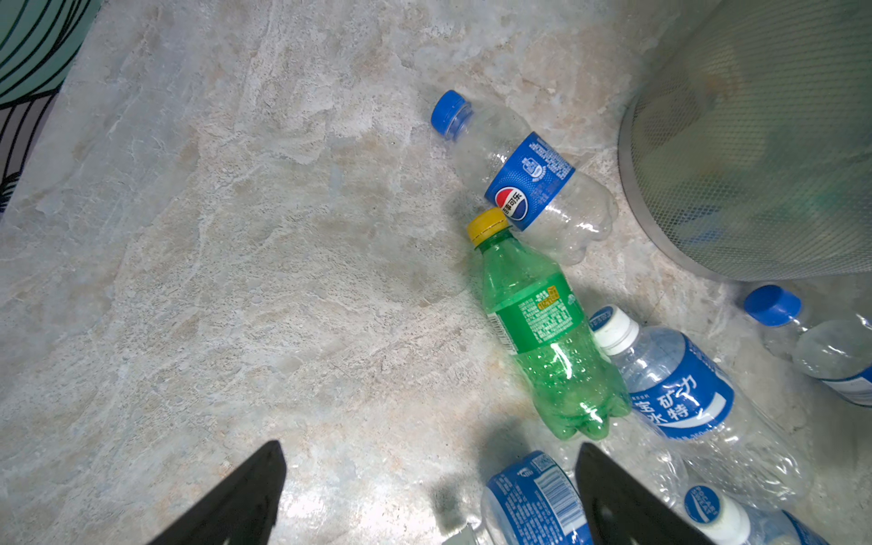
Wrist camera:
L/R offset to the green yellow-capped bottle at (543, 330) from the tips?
right by 7.5 centimetres

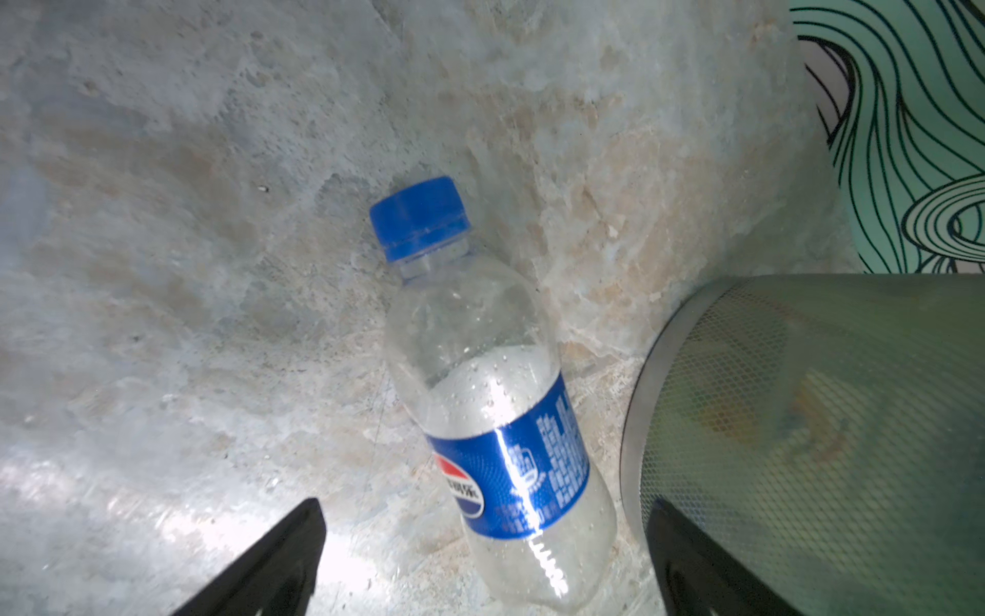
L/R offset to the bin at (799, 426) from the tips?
right by 14.2 centimetres

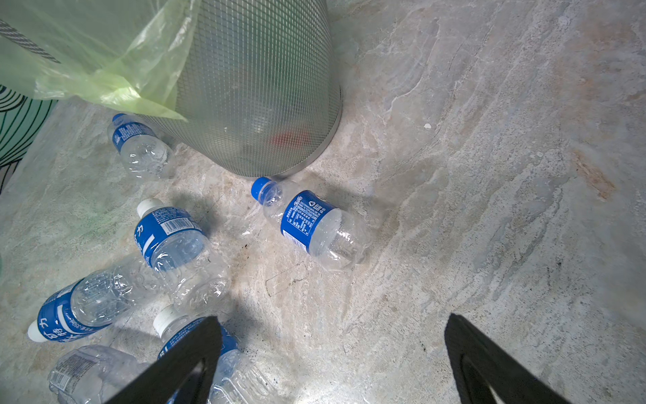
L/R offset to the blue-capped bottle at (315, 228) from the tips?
left by 1.3 centimetres

